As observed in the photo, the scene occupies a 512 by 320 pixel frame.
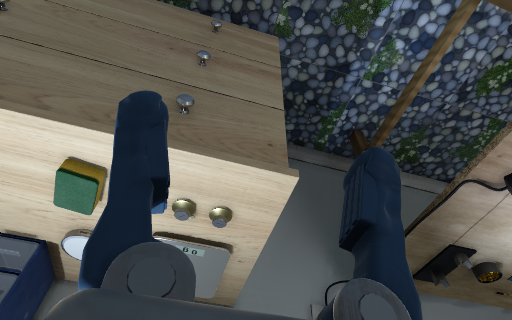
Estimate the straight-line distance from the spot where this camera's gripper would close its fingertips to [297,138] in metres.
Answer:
1.349

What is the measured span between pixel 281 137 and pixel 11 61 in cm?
51.7

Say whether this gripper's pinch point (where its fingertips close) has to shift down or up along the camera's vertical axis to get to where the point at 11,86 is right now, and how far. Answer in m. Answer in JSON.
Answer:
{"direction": "up", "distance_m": 0.115}

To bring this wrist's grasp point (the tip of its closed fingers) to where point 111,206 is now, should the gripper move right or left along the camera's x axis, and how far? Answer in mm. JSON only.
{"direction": "left", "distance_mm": 37}

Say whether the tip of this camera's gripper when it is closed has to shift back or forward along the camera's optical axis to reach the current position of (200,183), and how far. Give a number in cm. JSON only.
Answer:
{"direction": "forward", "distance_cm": 41.9}

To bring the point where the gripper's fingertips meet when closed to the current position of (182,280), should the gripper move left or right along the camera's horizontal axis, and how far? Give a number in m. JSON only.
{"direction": "left", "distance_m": 0.018}

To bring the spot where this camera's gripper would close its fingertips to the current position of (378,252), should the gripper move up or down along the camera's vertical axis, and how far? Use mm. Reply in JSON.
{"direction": "down", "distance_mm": 33}

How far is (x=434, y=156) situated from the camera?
1.501 m

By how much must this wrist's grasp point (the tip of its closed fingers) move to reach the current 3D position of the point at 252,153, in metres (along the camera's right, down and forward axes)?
(-0.009, -0.005, 0.437)

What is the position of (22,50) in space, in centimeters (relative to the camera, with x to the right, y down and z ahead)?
(-45.1, -21.2, 59.9)

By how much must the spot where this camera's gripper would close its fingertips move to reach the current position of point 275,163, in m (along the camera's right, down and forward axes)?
(0.032, 0.014, 0.434)

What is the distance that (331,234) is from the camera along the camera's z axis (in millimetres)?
1135

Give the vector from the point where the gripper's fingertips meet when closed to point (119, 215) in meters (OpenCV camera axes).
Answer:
(-0.035, 0.020, -0.050)

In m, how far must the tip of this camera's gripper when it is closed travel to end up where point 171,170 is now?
0.427

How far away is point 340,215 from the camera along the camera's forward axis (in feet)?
4.014

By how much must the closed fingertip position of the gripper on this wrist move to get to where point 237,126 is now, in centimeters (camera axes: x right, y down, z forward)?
(-3.9, -5.9, 48.7)

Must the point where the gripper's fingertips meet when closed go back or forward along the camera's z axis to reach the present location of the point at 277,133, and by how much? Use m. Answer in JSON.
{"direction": "forward", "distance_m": 0.508}

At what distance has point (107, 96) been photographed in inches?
22.27

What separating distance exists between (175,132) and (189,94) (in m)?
0.138
